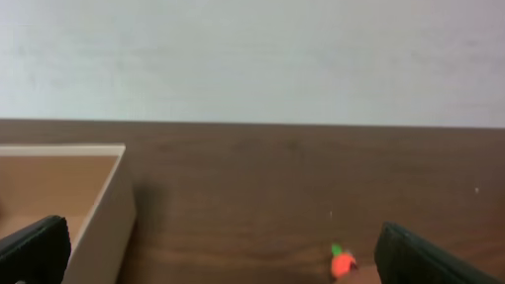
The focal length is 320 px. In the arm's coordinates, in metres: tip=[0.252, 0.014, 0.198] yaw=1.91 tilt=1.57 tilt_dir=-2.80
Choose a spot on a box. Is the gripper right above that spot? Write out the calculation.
Box: pixel (1, 185)
Going straight down, the gripper lands: below the picture
Offset right in the picture ≈ -0.267 m
Offset up in the picture ≈ 0.238 m
Picture right, in the arm's axes = (cos(yaw), sin(yaw)) = (cos(1.91), sin(1.91)) = (-0.333, 0.943)
Picture up, in the arm's axes = (-sin(yaw), cos(yaw)) = (-0.943, -0.333)
Move = offset right · picture right + offset up · picture up = -0.267 · (-0.333, 0.943) + 0.238 · (-0.943, -0.333) = (-0.136, -0.331) m
New position = tip + move = (0.252, 0.014) + (-0.136, -0.331) = (0.116, -0.317) m
Distance to move = √((-0.136)² + (-0.331)²) = 0.358 m
Lined up (within 0.02 m)? 0.358 ≥ 0.02, so no
